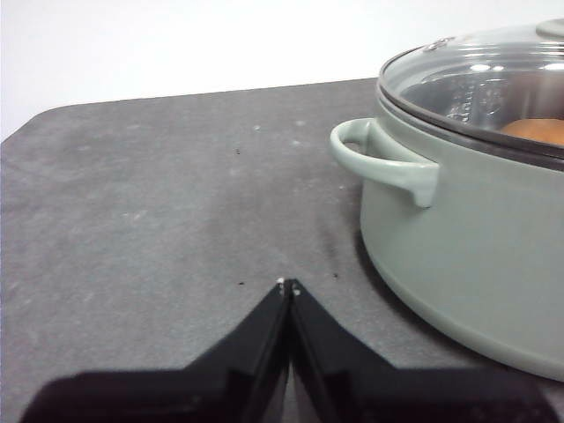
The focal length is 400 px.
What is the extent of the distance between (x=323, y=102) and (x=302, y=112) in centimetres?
5.1

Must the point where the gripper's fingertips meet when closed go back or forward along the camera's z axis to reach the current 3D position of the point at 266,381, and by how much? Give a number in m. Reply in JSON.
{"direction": "back", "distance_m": 0.047}

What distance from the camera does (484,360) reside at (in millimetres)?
238

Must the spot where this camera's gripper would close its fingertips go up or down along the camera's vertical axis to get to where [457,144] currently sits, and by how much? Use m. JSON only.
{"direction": "up", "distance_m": 0.057}

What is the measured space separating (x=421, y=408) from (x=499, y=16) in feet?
2.771

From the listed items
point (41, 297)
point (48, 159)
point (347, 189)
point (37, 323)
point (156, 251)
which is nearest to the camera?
point (37, 323)

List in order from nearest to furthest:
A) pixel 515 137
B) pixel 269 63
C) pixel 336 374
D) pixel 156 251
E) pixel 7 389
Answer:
pixel 336 374
pixel 515 137
pixel 7 389
pixel 156 251
pixel 269 63

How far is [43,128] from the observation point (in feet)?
2.070

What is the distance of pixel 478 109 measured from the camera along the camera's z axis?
1.020 feet

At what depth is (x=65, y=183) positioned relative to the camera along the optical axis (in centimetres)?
46.7

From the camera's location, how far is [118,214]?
1.324 feet

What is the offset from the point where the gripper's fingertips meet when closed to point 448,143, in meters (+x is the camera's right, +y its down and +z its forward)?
(0.073, -0.058, 0.051)

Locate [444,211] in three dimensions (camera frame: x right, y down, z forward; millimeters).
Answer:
(76, 0, 196)

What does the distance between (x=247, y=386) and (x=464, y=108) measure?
0.299 meters

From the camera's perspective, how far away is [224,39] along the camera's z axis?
0.693 m

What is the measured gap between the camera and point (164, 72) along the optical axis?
28.02 inches

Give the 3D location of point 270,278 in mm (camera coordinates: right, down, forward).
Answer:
(-14, 52, 311)

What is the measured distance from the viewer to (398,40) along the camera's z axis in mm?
724

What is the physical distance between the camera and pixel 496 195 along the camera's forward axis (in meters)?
0.174

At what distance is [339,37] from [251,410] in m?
0.733

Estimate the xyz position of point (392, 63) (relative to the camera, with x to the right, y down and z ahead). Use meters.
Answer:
(0.071, -0.102, 0.275)

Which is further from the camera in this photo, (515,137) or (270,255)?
(270,255)

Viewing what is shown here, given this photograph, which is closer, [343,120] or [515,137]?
[515,137]

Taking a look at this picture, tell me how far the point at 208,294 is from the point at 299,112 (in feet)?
1.297

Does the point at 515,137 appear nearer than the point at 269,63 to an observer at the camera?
Yes

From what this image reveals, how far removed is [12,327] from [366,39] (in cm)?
67.2

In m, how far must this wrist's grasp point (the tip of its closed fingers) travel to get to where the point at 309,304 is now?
0.023
